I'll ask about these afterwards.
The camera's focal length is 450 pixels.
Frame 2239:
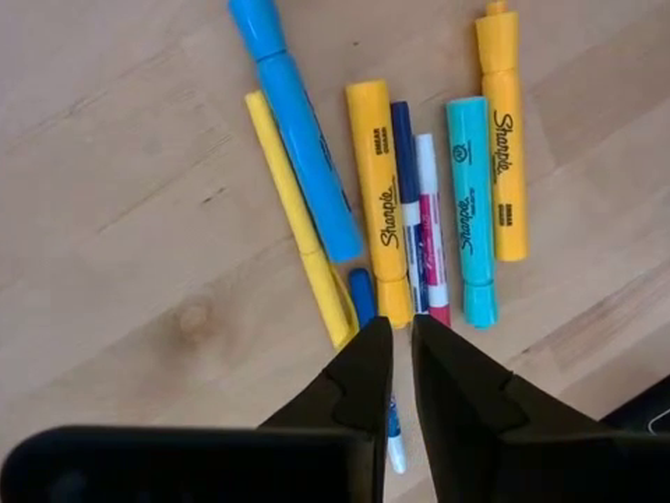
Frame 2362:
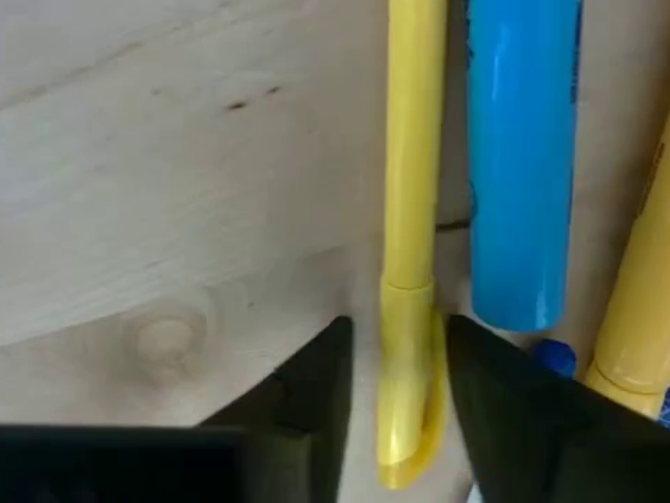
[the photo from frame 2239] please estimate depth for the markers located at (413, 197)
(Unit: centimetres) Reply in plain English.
Close to 21.8 cm.
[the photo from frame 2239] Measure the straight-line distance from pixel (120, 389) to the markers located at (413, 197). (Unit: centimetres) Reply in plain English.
About 17.4 cm apart.
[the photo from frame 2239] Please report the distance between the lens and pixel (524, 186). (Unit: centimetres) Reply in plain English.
It's 22.4 cm away.
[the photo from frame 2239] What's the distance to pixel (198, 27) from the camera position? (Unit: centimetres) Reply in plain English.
Somewhere near 18.5 cm.
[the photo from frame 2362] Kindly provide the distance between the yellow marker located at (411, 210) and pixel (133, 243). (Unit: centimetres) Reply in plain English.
I'd say 6.0 cm.
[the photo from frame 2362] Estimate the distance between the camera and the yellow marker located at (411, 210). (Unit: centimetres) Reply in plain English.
8.6 cm from the camera.
